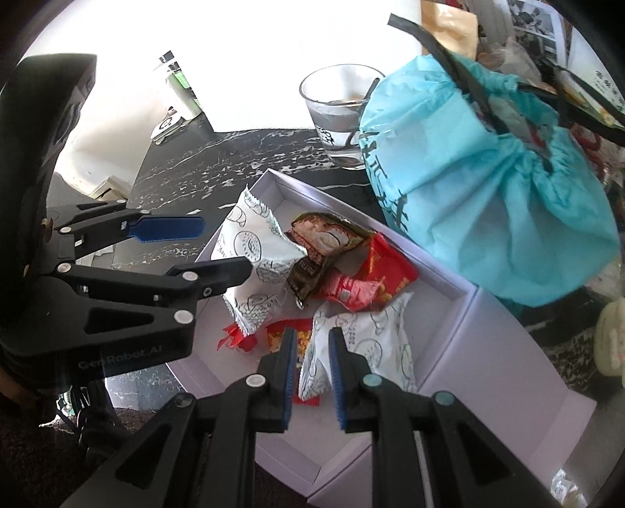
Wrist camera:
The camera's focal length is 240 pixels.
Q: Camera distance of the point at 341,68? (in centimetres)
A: Around 19.1 centimetres.
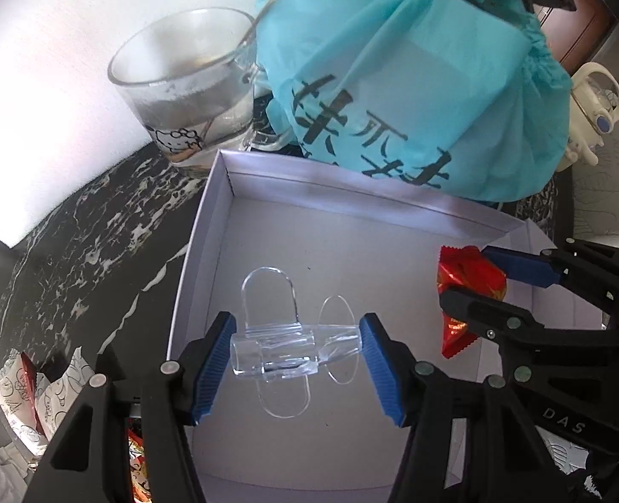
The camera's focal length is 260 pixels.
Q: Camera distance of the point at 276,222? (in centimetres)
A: Around 18.0 centimetres.
